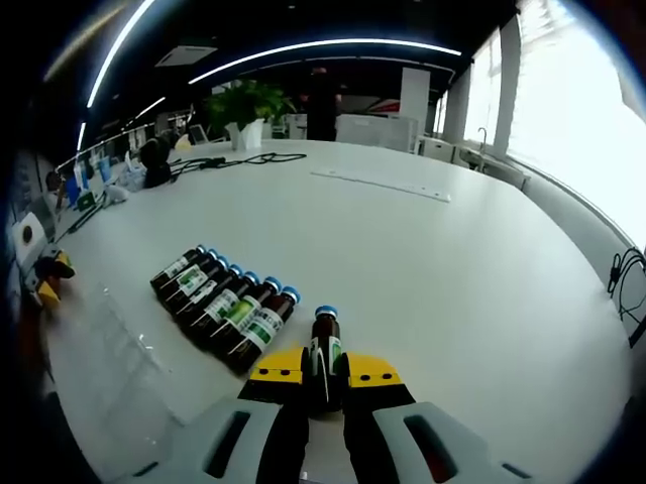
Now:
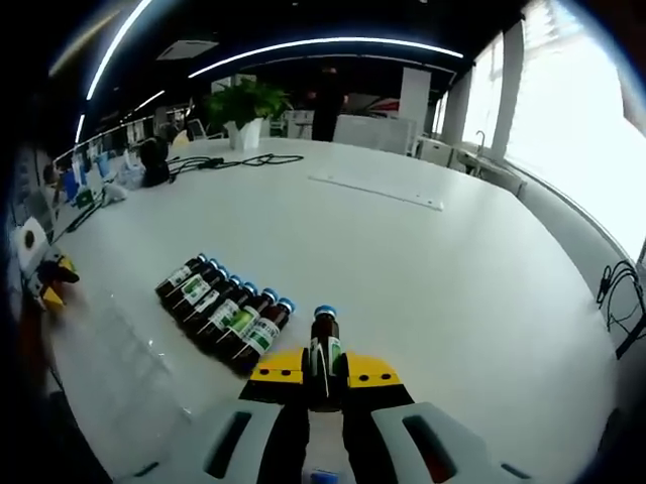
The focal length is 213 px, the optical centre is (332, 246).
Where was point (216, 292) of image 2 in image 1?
[214, 282]
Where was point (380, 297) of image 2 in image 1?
[391, 286]
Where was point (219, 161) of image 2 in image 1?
[221, 161]
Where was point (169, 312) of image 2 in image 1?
[163, 305]
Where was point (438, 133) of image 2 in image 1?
[439, 132]
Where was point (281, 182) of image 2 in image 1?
[283, 177]
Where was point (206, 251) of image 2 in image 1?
[205, 243]
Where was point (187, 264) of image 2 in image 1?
[184, 255]
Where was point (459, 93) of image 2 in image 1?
[459, 91]
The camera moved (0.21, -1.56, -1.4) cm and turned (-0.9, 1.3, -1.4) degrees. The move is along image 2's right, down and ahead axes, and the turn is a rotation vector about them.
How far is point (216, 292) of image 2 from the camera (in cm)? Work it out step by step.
Match in image 1: (214, 282)
Lens distortion: too large to triangulate
Depth ≈ 16.0 cm
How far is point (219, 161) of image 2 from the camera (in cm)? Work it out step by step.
Match in image 1: (221, 161)
Lens distortion: too large to triangulate
Depth ≈ 54.6 cm
